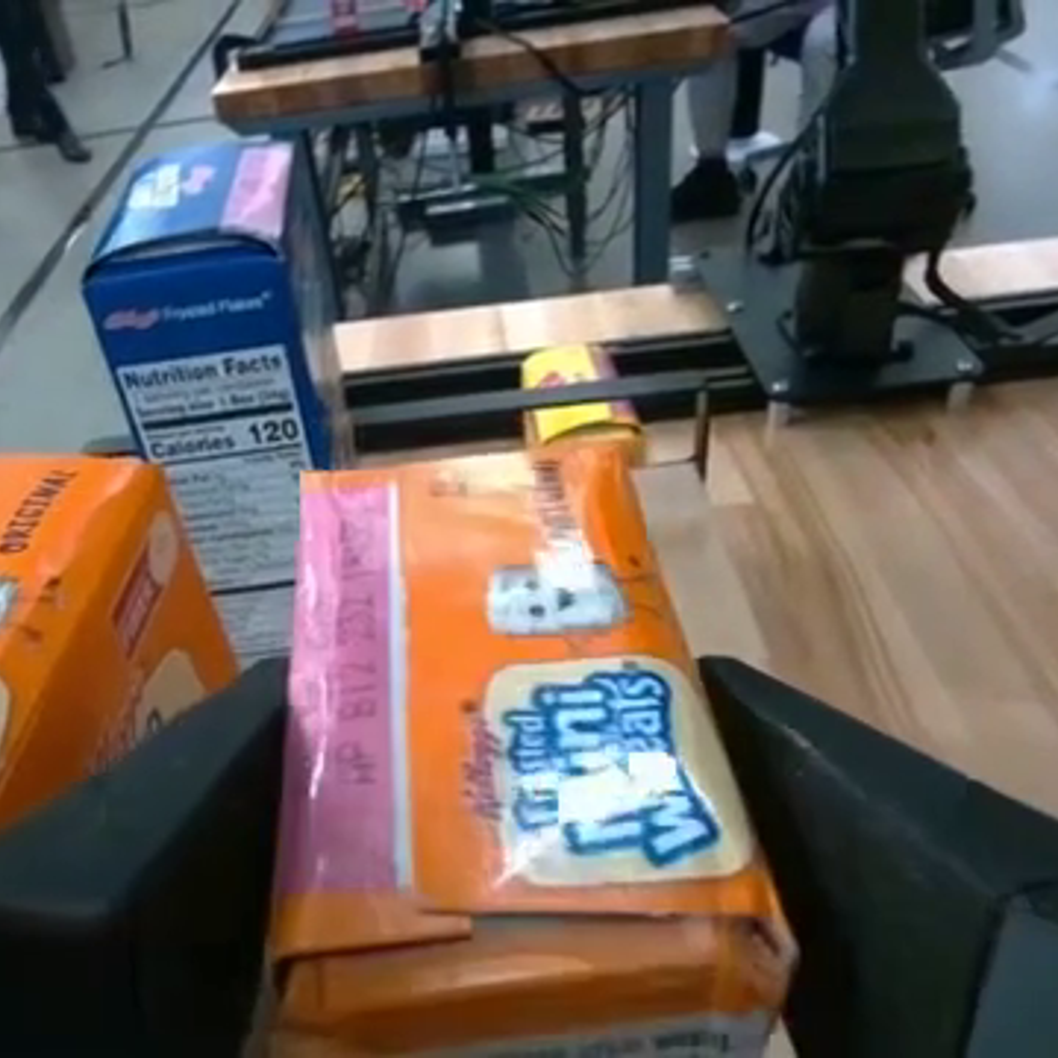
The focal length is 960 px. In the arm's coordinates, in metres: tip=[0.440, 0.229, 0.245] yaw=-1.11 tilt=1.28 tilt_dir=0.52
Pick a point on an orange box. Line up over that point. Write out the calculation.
Orange box: pixel (524, 894)
Going straight down, the gripper lands at: (511, 702)
Offset right in the picture ≈ 0.000 m
Offset up in the picture ≈ -0.034 m
Picture right, in the arm's axes = (cos(yaw), sin(yaw)) = (cos(-1.11), sin(-1.11)) = (0.445, -0.896)
Picture up, in the arm's axes = (-sin(yaw), cos(yaw)) = (0.896, 0.445)
Move = offset right * picture right + offset up * picture up = 0.000 * (0.445, -0.896) + (-0.034) * (0.896, 0.445) = (-0.030, -0.015) m
Target = tip + move = (0.440, 0.229) + (-0.030, -0.015) = (0.410, 0.214) m
Length of the move = sqrt((-0.030)^2 + (-0.015)^2) = 0.034 m
Already lined up (within 0.02 m)? 0.034 >= 0.02, so no
